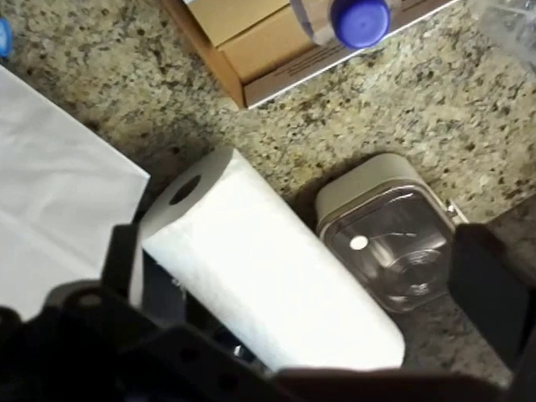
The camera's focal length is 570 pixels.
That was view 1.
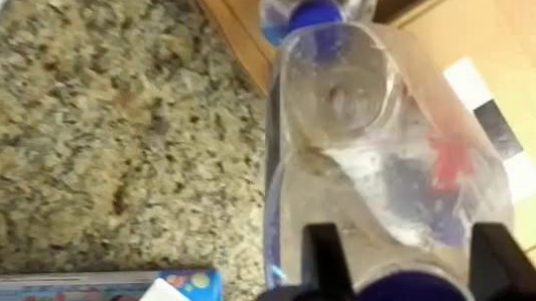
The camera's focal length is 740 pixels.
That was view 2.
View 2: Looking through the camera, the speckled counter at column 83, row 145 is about six hundred twenty-six millimetres away.
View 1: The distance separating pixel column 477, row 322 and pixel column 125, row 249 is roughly ninety-two millimetres.
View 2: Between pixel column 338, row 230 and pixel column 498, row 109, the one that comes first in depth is pixel column 338, row 230.
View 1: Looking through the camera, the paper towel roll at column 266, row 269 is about five hundred fifty-one millimetres away.
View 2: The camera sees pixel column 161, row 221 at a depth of six hundred fifty millimetres.
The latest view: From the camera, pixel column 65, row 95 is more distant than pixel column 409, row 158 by four hundred seventeen millimetres.
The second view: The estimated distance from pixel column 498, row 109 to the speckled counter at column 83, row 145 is three hundred thirty-nine millimetres.
